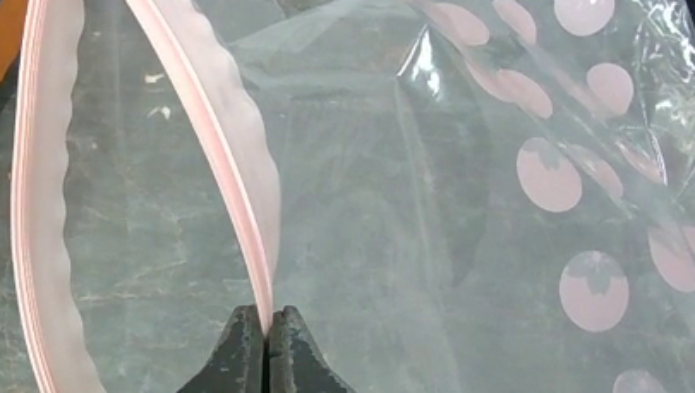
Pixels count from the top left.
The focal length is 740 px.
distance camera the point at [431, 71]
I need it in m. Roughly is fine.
Around 0.41 m.
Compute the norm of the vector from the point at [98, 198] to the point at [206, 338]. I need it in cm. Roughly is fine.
Around 9 cm.
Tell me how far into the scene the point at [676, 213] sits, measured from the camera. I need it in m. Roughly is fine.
Around 0.38 m.
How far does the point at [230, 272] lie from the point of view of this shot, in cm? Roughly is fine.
Around 35 cm.
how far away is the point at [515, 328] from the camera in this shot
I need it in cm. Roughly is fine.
Around 35 cm.
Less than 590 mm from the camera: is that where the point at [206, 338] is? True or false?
True.
